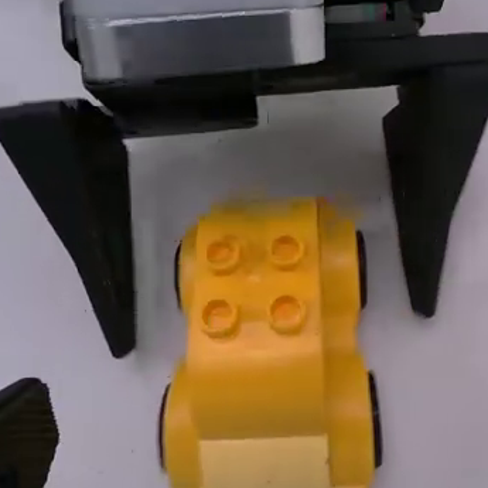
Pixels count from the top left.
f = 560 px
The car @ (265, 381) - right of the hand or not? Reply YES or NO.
NO
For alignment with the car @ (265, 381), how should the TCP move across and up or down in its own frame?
1.2 cm left, 2.2 cm down
